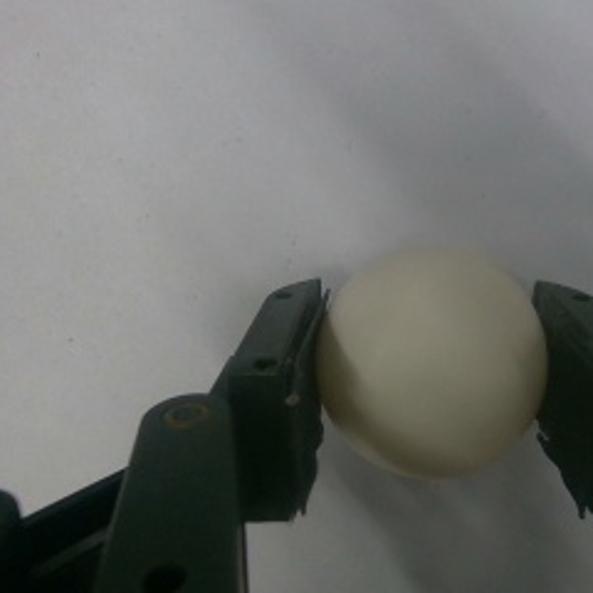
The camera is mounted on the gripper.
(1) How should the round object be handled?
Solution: Grip it evenly from both sides with gentle pressure so it doesn't slip or roll away.
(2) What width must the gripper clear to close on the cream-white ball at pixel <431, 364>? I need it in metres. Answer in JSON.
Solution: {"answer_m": 0.036}
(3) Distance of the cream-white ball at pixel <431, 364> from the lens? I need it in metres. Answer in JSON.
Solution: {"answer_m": 0.079}
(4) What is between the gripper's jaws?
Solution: A cream-white round object
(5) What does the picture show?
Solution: A dark robotic gripper holds a cream-white, ball-like object above or on a plain pale surface.
